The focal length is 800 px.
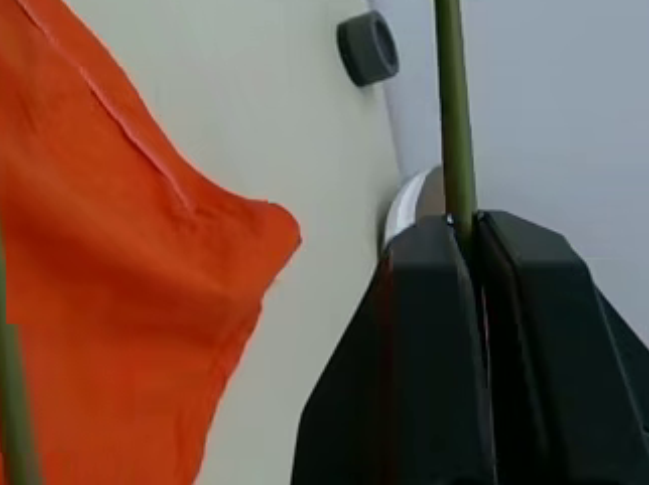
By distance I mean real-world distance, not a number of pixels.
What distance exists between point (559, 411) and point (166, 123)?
0.369 metres

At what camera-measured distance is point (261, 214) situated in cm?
42.2

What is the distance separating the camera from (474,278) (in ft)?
0.295

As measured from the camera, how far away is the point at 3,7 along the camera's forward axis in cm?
31.0

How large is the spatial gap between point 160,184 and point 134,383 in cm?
9.8

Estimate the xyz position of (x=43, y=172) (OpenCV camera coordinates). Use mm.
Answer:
(-105, -27, 304)

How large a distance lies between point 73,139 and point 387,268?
27.2cm

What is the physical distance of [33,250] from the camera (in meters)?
0.299

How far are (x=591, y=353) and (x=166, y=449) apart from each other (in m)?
0.302

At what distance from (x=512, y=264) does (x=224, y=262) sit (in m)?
0.313

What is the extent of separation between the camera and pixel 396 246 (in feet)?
0.281

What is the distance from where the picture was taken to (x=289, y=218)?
42.9cm

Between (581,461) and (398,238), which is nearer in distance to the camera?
(581,461)

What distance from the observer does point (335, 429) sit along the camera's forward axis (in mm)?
69

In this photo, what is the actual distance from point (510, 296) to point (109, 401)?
0.273 metres

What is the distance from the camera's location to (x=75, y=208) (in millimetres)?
313

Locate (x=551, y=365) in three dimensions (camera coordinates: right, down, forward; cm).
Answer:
(1.9, 1.0, 6.7)

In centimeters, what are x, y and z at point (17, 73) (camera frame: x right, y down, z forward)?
(-11.7, -6.5, 30.7)

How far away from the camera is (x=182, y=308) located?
35.8cm
